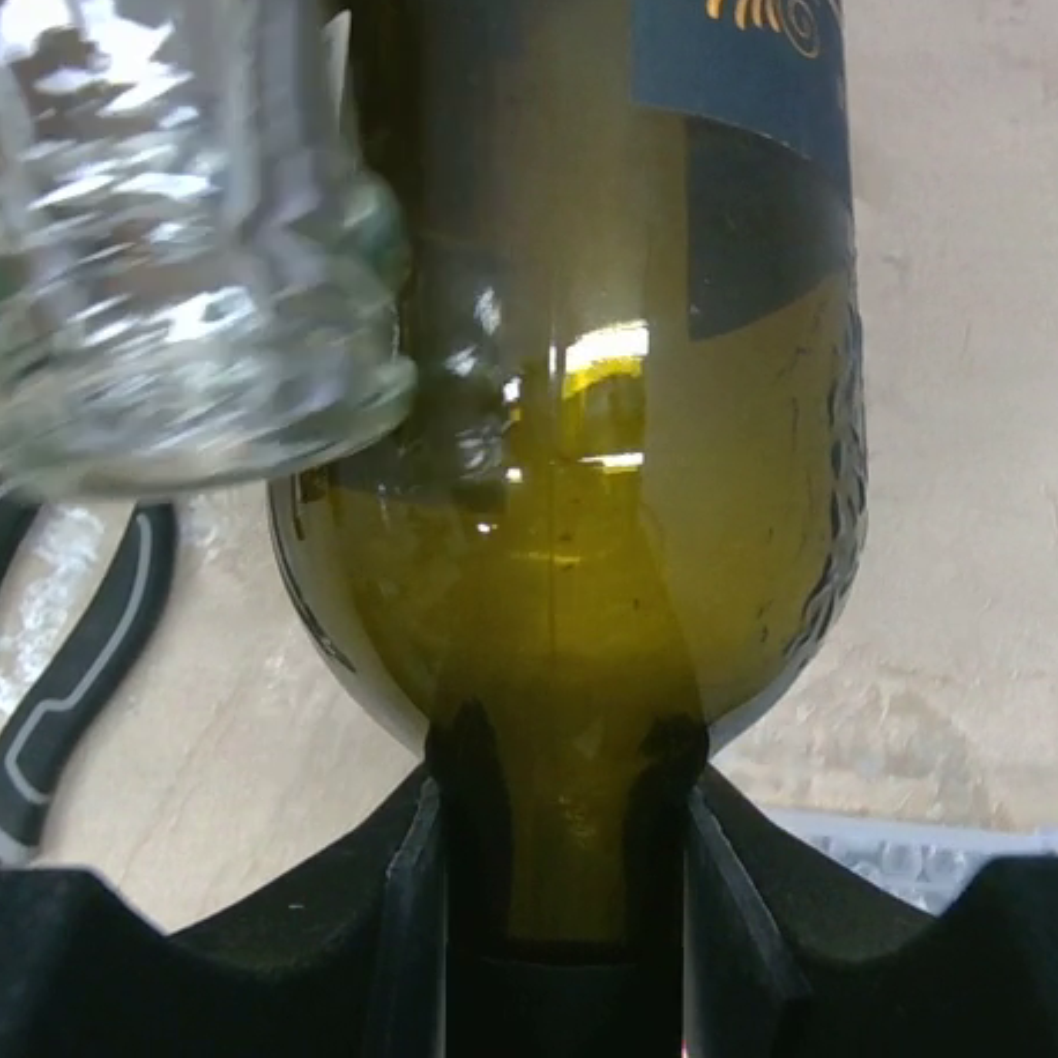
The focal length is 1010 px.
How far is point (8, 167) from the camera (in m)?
0.065
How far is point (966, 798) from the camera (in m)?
0.299
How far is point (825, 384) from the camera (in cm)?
10.7
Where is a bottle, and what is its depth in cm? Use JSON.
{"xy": [569, 562], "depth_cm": 9.5}
